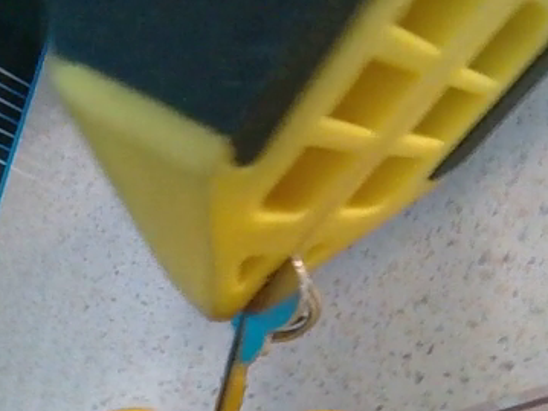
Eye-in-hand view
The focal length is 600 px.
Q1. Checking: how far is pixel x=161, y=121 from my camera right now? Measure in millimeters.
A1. 61 mm

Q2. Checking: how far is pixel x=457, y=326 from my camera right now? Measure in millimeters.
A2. 239 mm

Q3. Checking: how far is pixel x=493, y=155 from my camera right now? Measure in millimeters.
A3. 261 mm

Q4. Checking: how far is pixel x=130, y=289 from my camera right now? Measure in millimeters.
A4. 390 mm

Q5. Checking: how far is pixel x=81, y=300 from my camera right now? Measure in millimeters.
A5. 424 mm

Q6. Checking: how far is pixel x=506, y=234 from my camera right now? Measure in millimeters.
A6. 243 mm

